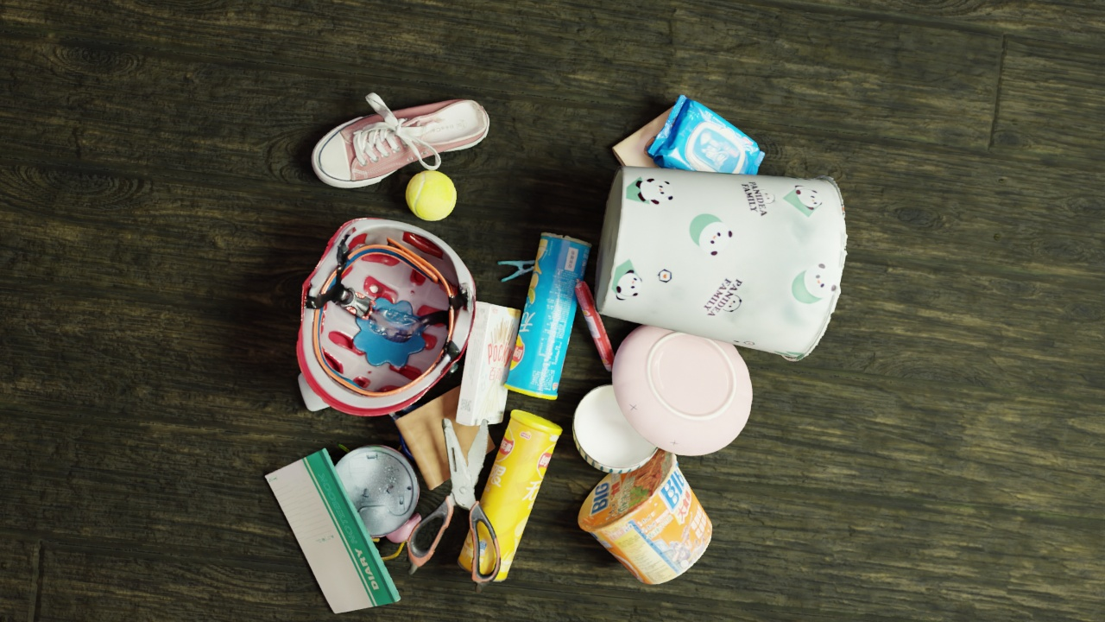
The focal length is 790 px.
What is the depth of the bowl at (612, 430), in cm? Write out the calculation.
Edges: (586, 393), (640, 467)
Real size ≈ 12.0 cm
Size in pixels = √((640 - 586)² + (467 - 393)²) = 92 px
Distance from the camera = focal length × real size / size in pixels = 790 × 12.0 / 92 = 103.0 cm
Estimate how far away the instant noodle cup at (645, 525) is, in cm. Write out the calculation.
Edges: (610, 473), (666, 582)
Real size ≈ 15.7 cm
Size in pixels = √((666 - 610)² + (582 - 473)²) = 123 px
Distance from the camera = focal length × real size / size in pixels = 790 × 15.7 / 123 = 100.8 cm
